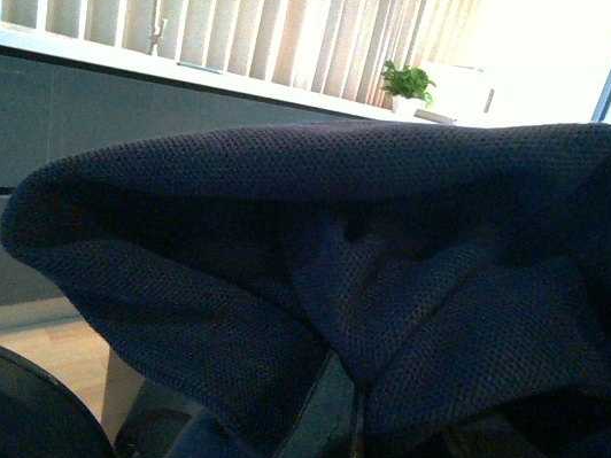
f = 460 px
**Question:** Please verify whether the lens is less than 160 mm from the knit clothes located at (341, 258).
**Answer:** Yes.

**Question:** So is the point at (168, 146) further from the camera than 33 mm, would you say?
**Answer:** Yes.

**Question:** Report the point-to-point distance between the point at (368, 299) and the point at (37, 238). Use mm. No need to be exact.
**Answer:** 56 mm.

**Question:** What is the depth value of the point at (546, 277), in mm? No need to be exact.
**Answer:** 72 mm.

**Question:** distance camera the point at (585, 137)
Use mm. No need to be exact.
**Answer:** 60 mm.

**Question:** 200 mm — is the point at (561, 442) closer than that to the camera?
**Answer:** Yes.

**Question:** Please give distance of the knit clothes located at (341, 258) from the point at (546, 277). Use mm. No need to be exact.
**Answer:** 34 mm.

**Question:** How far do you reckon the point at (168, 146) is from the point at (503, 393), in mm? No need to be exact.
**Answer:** 61 mm.

